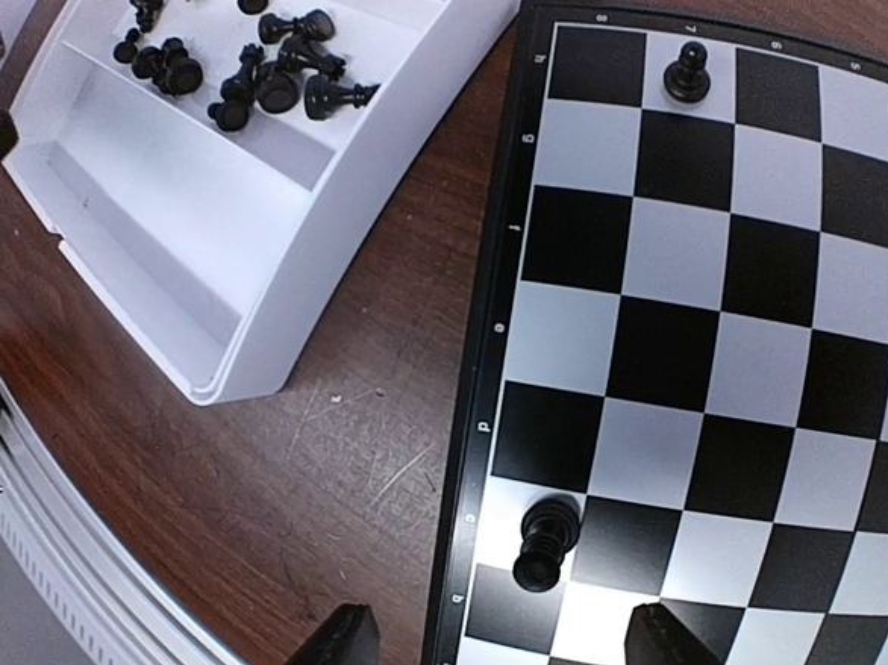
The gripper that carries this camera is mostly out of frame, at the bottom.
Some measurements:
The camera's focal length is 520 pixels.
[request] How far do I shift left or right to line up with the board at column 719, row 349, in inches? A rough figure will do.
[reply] 3 in right
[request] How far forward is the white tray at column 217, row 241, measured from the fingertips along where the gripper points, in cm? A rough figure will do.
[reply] 14 cm
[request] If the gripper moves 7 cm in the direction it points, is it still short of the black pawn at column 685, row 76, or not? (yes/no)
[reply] yes
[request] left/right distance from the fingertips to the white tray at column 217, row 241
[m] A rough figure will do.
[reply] 0.12 m left
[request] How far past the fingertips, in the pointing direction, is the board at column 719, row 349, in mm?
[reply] 73 mm
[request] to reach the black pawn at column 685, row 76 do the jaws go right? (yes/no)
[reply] yes
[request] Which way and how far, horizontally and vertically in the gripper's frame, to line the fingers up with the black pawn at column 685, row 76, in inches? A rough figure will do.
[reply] 2 in right, 4 in up
